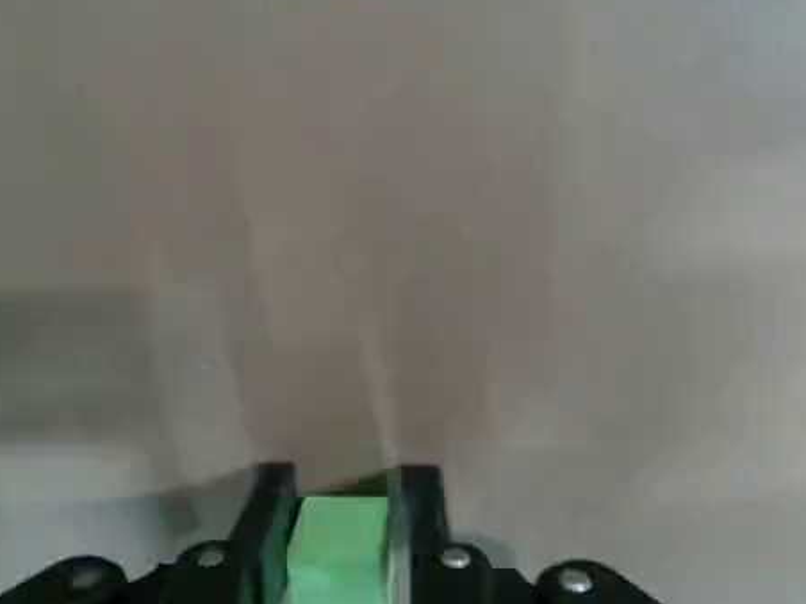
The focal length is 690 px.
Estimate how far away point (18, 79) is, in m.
0.13
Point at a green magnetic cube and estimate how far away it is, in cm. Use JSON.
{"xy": [339, 581], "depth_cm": 12.9}
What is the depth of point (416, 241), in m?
0.14
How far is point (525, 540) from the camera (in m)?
0.16
